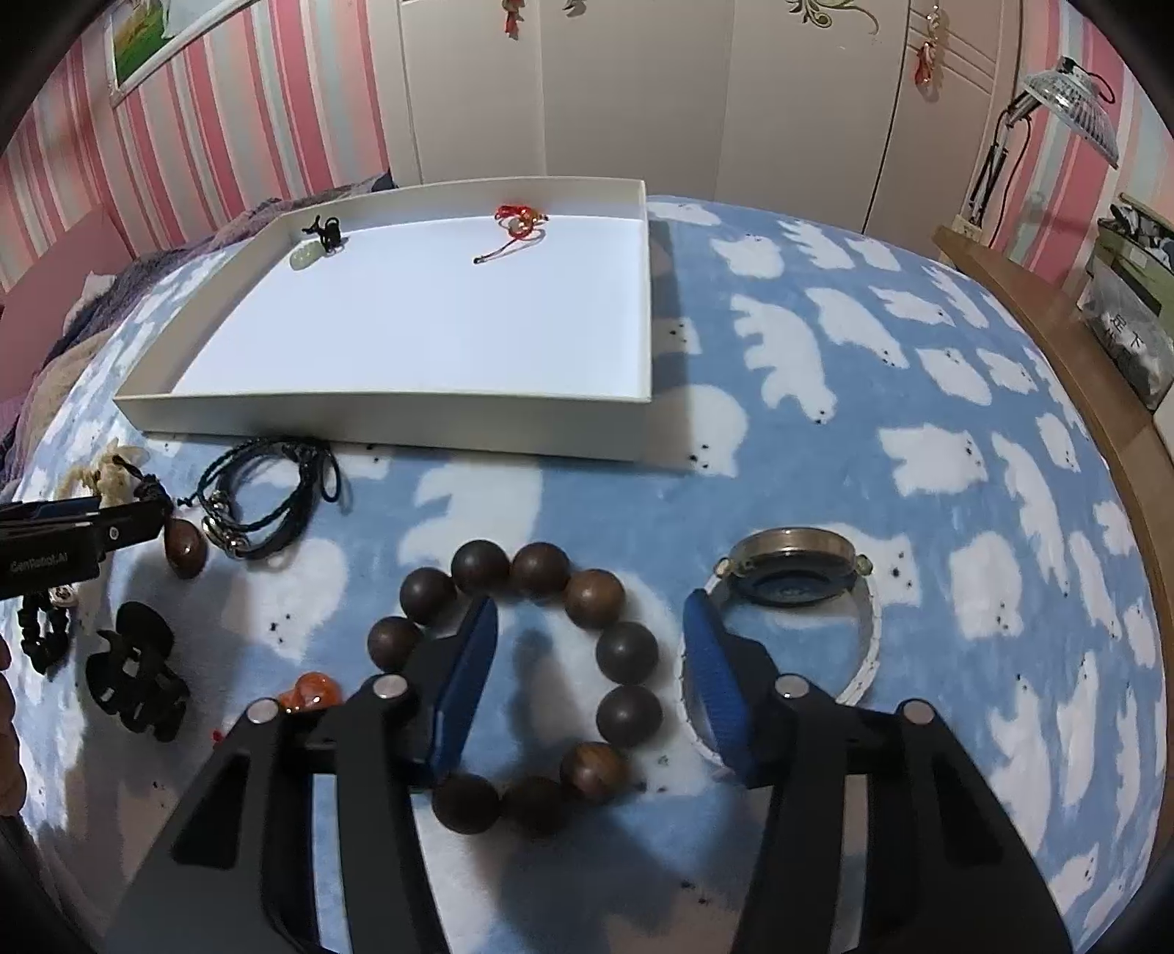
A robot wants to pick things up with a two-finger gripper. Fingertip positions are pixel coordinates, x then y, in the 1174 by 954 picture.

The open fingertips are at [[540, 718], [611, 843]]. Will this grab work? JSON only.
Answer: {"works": true}

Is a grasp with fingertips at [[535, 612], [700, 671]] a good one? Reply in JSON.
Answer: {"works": false, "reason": "slips"}

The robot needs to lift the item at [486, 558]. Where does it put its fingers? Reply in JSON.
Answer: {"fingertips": [[549, 658], [646, 569]]}

